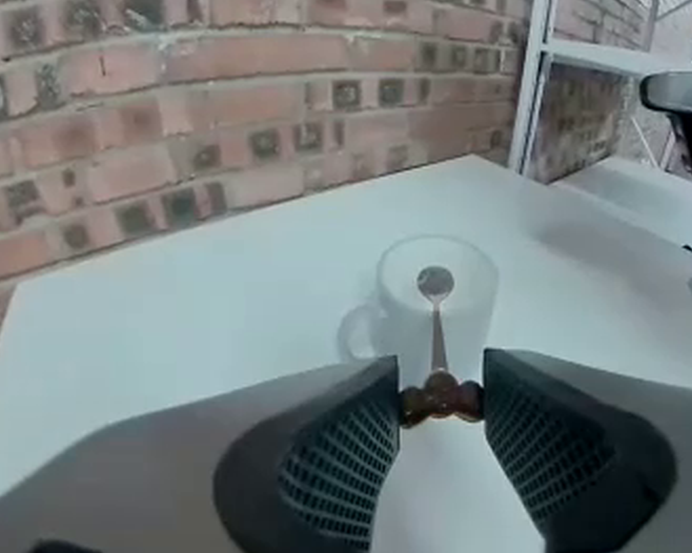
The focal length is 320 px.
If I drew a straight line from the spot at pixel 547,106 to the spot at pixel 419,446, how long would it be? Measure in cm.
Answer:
About 87.7cm apart.
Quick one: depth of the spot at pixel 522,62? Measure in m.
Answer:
About 0.526m from the camera.
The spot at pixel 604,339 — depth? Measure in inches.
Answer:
Somewhere near 9.7in.
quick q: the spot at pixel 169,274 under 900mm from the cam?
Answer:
yes
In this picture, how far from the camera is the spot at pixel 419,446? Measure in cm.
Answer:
Depth: 22.0cm.
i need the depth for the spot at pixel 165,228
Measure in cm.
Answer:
42.9cm or so.
